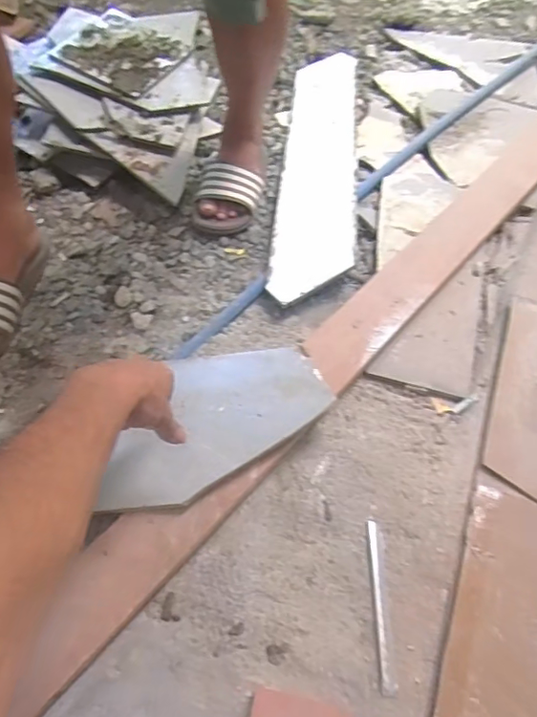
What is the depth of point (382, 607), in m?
0.590
